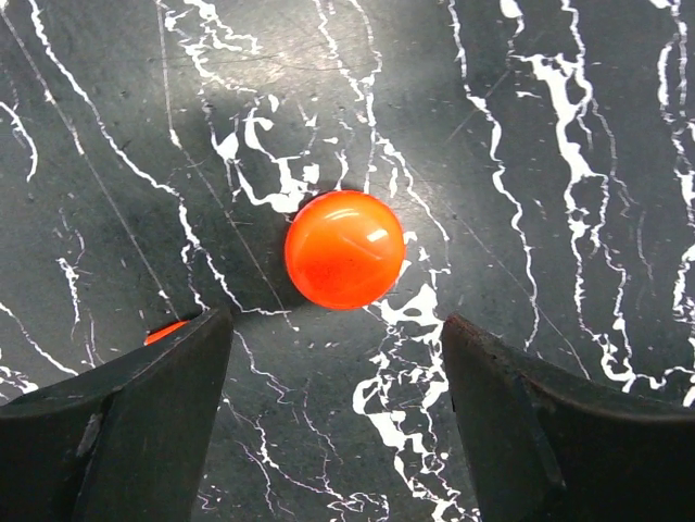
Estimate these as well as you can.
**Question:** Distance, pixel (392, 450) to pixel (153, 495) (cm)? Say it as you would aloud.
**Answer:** Sixteen centimetres.

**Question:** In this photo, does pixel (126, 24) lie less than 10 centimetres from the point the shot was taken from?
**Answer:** No.

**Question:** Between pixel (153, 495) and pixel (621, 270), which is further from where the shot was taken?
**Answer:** Pixel (621, 270).

